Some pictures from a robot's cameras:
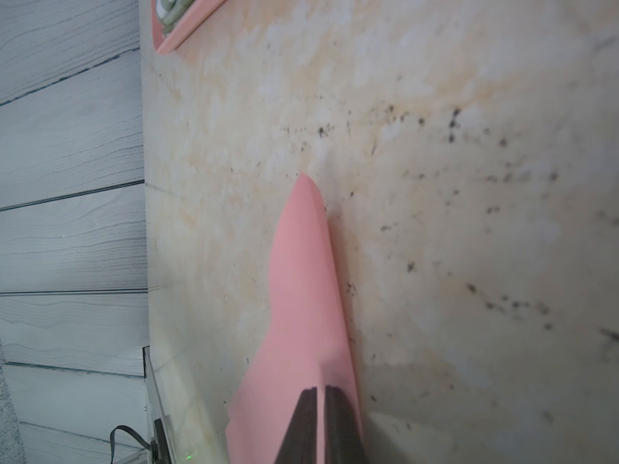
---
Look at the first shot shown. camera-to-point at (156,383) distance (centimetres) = 48.0
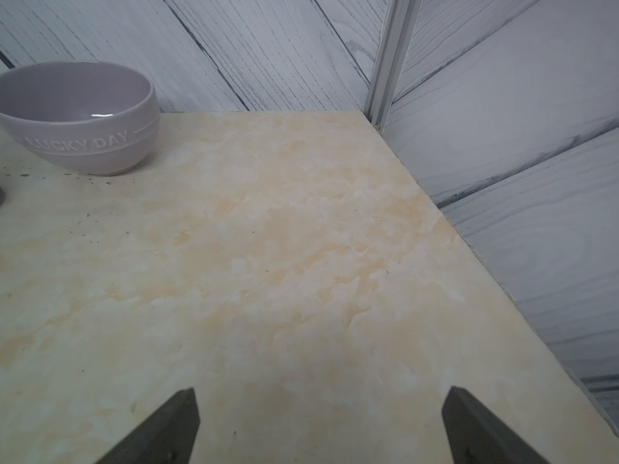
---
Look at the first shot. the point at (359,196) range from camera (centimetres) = 8.3
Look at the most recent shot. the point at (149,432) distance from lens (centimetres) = 7.1
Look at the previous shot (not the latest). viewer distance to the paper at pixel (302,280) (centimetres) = 10.0
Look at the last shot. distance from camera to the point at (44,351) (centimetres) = 16.2
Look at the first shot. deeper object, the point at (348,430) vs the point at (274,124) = point at (274,124)
